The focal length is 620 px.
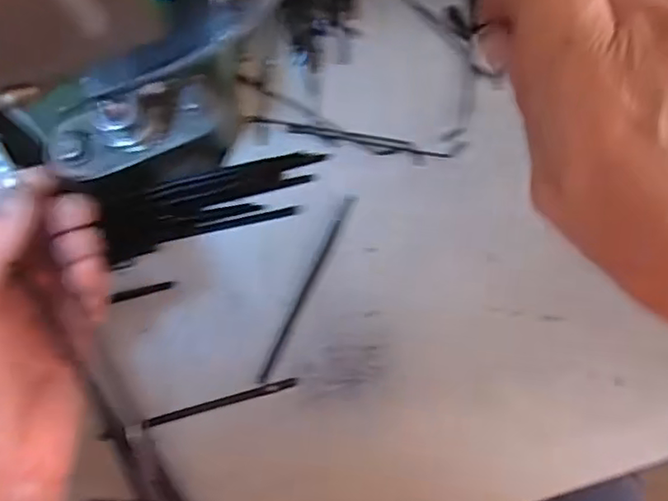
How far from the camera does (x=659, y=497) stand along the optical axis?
3.241ft

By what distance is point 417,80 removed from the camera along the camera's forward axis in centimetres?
30.8

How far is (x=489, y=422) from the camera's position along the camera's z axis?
29.0cm

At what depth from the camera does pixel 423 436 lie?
289mm

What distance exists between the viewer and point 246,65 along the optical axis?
31.2cm

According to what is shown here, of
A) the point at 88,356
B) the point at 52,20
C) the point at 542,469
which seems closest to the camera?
the point at 52,20

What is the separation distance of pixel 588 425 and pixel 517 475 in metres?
0.04

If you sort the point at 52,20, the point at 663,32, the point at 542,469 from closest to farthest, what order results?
the point at 52,20 → the point at 663,32 → the point at 542,469

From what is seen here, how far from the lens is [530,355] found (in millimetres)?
294

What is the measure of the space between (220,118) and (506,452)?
0.686 feet

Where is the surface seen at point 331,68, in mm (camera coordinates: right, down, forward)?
(-1, -89, 312)

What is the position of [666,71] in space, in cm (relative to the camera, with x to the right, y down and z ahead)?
(7.8, -4.2, 15.3)

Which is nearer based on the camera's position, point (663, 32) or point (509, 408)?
point (663, 32)

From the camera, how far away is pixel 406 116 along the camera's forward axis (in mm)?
307

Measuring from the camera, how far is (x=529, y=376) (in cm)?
29.2

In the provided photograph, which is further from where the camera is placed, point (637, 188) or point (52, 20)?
point (637, 188)

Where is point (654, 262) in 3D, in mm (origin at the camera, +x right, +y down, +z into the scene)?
(87, 4, 172)

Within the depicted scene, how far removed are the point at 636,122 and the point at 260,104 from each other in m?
0.20

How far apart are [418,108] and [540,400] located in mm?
150

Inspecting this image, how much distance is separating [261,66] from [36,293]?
15.3 cm

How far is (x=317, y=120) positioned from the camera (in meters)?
0.31

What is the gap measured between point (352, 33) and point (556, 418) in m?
0.21
